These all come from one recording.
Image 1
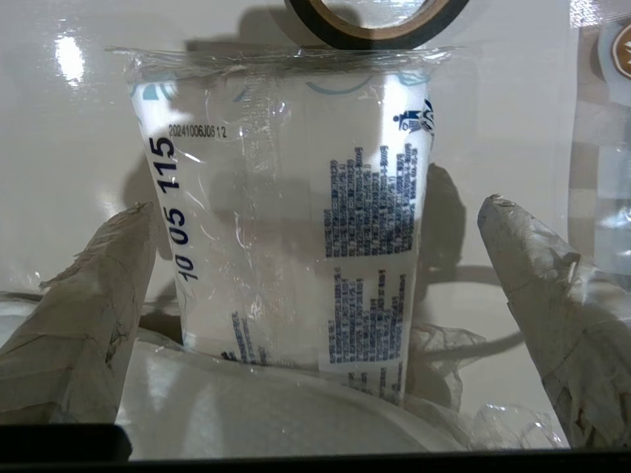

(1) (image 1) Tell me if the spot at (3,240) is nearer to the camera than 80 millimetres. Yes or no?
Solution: No
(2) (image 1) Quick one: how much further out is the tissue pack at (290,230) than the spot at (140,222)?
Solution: Around 36 millimetres
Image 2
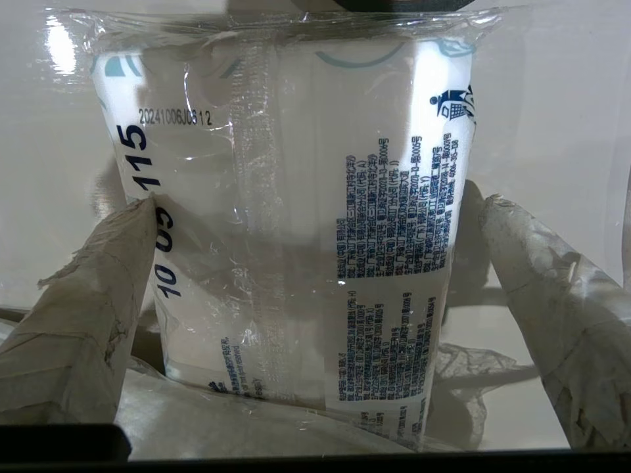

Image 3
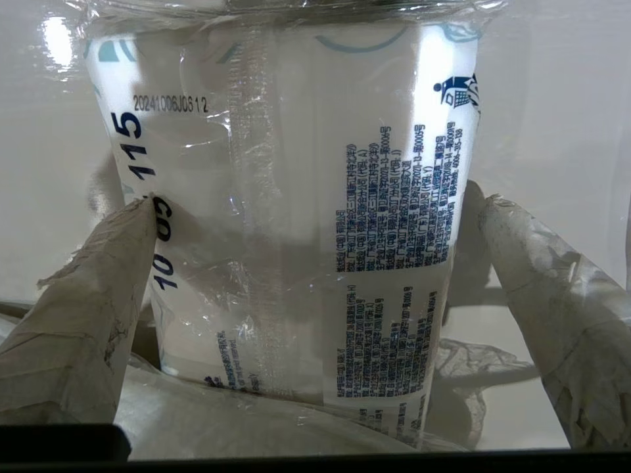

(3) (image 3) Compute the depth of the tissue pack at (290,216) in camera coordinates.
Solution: Around 103 millimetres
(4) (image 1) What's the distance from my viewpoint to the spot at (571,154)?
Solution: Around 165 millimetres
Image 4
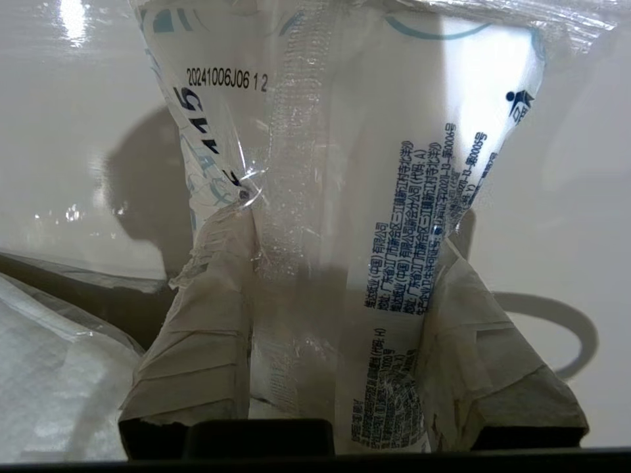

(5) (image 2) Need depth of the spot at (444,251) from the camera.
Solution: Around 115 millimetres
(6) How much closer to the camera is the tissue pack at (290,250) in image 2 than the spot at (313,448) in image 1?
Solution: 32 millimetres
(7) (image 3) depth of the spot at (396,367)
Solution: Around 126 millimetres
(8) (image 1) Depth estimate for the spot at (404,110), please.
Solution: Around 124 millimetres
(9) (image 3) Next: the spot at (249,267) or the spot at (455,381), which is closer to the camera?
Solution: The spot at (249,267)
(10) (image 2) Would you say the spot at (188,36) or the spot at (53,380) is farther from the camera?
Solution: The spot at (188,36)
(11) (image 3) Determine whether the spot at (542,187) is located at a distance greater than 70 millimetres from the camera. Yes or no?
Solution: Yes
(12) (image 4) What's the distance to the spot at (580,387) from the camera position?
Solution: Around 173 millimetres
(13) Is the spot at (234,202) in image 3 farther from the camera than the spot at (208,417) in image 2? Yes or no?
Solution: No
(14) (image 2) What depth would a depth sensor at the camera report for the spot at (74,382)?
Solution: Around 63 millimetres
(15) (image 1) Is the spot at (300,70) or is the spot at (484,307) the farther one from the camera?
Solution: The spot at (484,307)
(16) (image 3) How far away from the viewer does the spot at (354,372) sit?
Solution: Around 126 millimetres
